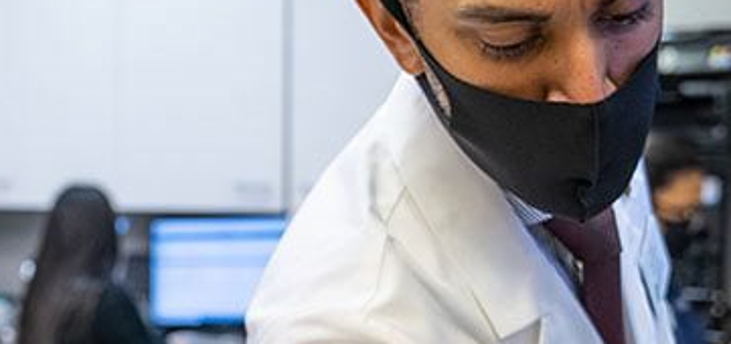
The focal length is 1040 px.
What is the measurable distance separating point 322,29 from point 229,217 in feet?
1.93

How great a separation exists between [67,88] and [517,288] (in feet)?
8.50

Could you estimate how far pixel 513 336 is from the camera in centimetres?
80

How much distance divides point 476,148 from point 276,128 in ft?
7.32

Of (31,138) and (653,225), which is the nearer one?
(653,225)

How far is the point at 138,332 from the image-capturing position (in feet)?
7.65

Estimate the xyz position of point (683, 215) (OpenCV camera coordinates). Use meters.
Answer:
(0.69, 0.10, 2.38)

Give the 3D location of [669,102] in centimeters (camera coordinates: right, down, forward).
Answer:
(73, -17, 266)

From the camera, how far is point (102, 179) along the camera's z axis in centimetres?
310

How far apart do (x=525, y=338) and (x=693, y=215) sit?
1.87 metres

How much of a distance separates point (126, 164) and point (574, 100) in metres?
2.57

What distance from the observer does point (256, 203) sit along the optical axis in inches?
116

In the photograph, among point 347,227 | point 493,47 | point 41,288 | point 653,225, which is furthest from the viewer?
point 41,288

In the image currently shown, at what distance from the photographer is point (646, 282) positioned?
3.43 ft

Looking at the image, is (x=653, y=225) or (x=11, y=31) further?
(x=11, y=31)

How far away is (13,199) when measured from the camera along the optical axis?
3196mm

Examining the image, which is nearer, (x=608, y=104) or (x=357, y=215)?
(x=608, y=104)

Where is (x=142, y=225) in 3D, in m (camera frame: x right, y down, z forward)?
(-0.72, 0.17, 3.29)

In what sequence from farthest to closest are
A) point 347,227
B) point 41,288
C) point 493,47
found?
point 41,288, point 347,227, point 493,47

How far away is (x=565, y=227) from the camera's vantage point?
0.89m

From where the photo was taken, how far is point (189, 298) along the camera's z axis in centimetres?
292

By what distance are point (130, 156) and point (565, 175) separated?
2533 millimetres

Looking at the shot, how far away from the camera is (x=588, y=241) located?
2.94ft
